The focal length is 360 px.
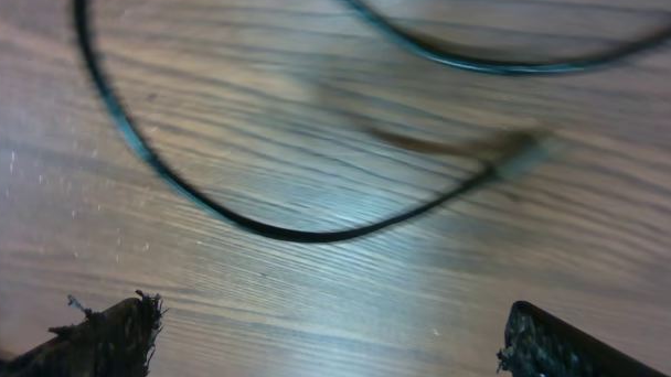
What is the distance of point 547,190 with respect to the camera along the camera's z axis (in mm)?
161

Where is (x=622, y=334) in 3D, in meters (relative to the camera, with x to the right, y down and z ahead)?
(0.156, 0.079, 0.193)

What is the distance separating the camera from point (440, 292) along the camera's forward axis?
0.676 feet

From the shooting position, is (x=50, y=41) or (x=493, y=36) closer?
(x=493, y=36)

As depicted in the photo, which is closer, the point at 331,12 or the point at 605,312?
the point at 331,12

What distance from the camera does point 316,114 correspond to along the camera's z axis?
16.6 cm

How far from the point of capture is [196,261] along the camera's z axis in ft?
0.779

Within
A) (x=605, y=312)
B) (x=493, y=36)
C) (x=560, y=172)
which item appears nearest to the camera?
(x=493, y=36)

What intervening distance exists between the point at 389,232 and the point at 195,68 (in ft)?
0.411

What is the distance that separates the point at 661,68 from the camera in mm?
129

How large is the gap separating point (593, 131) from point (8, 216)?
0.362 meters

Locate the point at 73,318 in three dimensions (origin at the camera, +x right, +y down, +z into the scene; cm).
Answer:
(-23.1, 11.4, 31.2)

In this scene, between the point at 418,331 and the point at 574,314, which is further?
the point at 418,331

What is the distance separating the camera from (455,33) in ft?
0.448

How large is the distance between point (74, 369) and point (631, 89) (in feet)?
0.616

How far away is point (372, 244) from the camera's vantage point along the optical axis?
7.81 inches

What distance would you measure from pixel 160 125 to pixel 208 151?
2.8 cm

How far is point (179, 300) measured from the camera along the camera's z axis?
264 mm

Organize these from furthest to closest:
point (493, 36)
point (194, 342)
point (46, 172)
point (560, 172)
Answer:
point (194, 342) → point (46, 172) → point (560, 172) → point (493, 36)

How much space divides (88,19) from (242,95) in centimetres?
8.0

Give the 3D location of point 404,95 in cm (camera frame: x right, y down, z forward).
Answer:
(2.9, -4.0, 15.3)

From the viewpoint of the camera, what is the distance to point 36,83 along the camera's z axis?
190 mm

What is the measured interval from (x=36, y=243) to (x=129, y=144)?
0.144 metres
